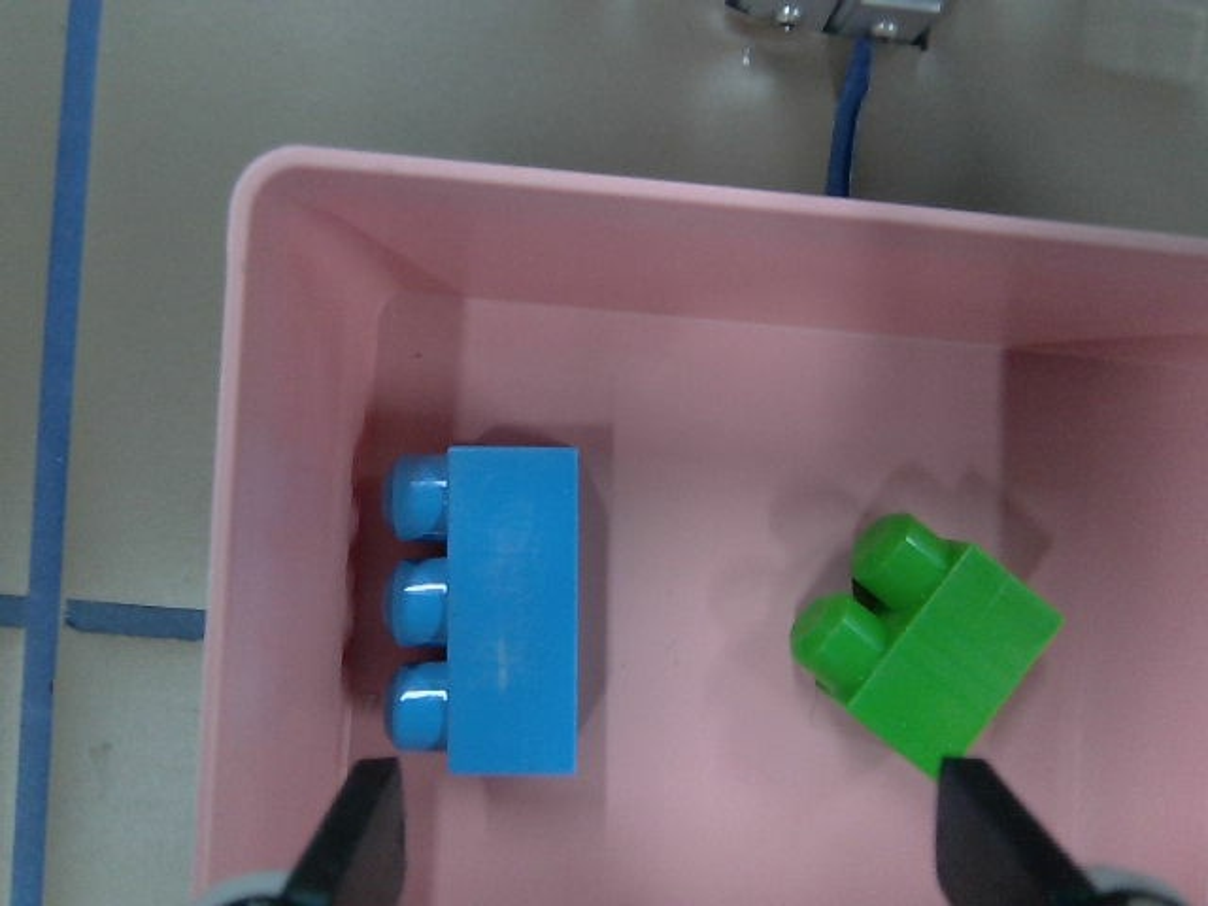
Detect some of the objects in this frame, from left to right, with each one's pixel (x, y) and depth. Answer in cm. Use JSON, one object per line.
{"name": "blue toy block", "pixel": [501, 603], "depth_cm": 25.8}
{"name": "pink plastic bin", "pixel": [742, 382], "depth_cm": 29.5}
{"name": "green toy block", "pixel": [939, 637], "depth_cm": 26.5}

